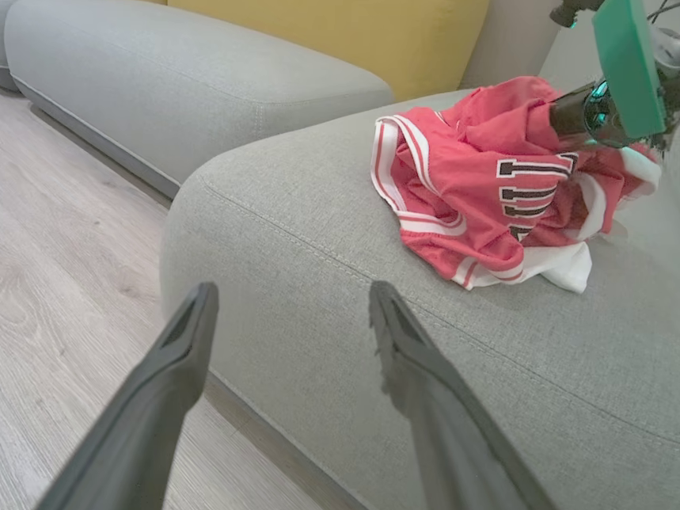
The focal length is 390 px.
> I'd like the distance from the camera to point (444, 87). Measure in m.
It's about 1.138 meters away.
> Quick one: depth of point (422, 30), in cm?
Depth: 99.0 centimeters.
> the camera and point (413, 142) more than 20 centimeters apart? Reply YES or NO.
YES
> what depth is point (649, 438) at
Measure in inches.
The camera is 10.7 inches from point (649, 438).
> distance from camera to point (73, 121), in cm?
It's 99.3 centimeters away.
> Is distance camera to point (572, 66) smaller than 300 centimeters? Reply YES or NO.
YES
